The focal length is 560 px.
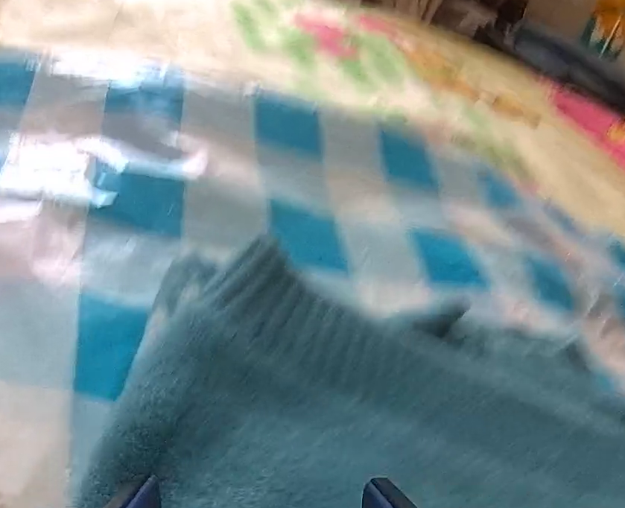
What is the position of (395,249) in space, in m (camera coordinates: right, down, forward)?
(0.057, -0.004, 0.381)

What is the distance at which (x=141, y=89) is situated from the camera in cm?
37.9

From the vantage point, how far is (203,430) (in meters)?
0.173

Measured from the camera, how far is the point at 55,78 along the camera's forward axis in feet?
1.181

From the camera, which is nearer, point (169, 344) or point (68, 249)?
point (169, 344)

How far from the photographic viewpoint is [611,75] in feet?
4.714

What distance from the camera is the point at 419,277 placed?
1.207 feet

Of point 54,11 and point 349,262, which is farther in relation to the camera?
point 54,11

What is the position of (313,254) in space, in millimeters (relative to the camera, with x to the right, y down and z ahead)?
(0, 0, 342)

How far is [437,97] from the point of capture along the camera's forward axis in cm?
70.1

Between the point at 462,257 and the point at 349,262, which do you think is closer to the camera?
the point at 349,262

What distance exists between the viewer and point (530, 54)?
4.832ft

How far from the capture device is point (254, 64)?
0.555 m

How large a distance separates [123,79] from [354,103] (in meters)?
0.222

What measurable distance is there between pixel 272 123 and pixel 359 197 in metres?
0.087

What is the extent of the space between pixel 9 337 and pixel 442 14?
2.006 metres

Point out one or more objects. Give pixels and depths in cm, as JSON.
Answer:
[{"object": "teal knit garment", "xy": [331, 408], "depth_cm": 20.3}]

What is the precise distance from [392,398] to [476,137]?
1.417 feet
